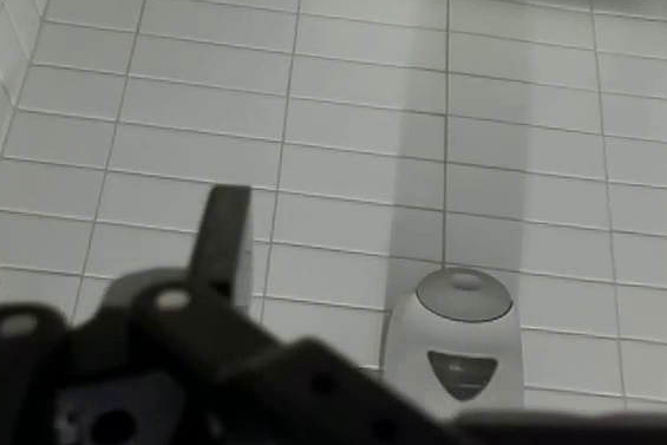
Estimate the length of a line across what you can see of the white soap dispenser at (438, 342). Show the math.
Real span: about 15.0 cm
Edge pixels: (382, 346), (519, 338)
Span in pixels = sqrt((519 - 382)^2 + (346 - 338)^2) = 137 px
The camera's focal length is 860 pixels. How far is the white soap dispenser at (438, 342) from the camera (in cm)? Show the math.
Distance from the camera = focal length * real span / span in pixels = 860 * 15.0 / 137 = 94.2 cm
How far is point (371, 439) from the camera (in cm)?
8.4
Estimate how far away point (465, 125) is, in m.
1.21
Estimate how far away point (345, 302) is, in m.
1.05
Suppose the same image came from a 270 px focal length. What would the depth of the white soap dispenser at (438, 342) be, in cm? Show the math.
Distance from the camera = focal length * real span / span in pixels = 270 * 15.0 / 137 = 29.6 cm
